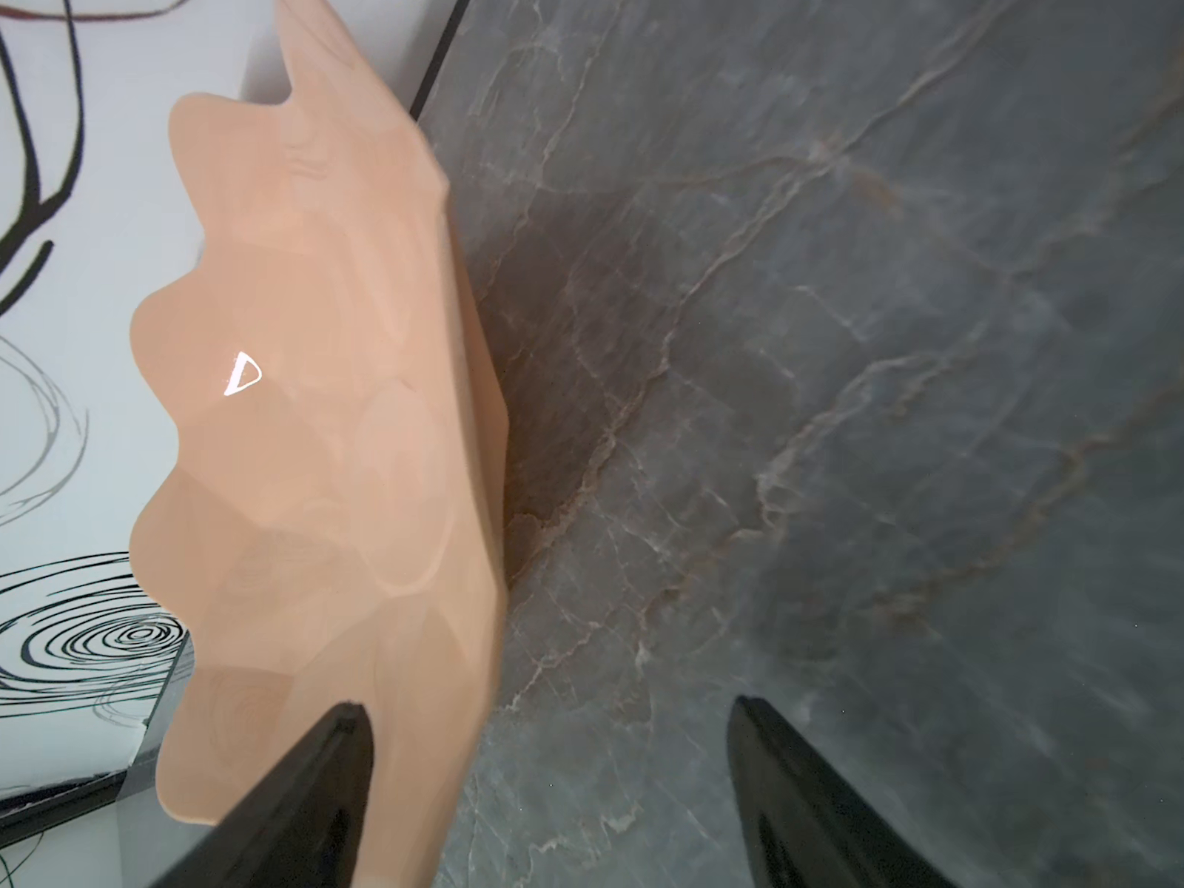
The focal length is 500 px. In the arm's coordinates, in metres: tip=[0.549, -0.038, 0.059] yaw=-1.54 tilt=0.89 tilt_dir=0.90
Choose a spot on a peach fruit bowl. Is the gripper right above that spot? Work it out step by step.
Peach fruit bowl: pixel (314, 385)
Spot straight below the gripper: (655, 662)
Gap right in the picture ≈ -0.154 m
Gap up in the picture ≈ 0.081 m
Picture right, in the arm's axes = (cos(yaw), sin(yaw)) = (cos(-1.54), sin(-1.54)) = (0.031, -1.000)
Picture up, in the arm's axes = (-sin(yaw), cos(yaw)) = (1.000, 0.031)
Move = gap right × picture right + gap up × picture up = -0.154 × (0.031, -1.000) + 0.081 × (1.000, 0.031) = (0.076, 0.157) m
Goal = tip + move = (0.549, -0.038) + (0.076, 0.157) = (0.625, 0.119) m
Distance to move = √(0.076² + 0.157²) = 0.174 m
Lined up (within 0.02 m)? 0.174 ≥ 0.02, so no
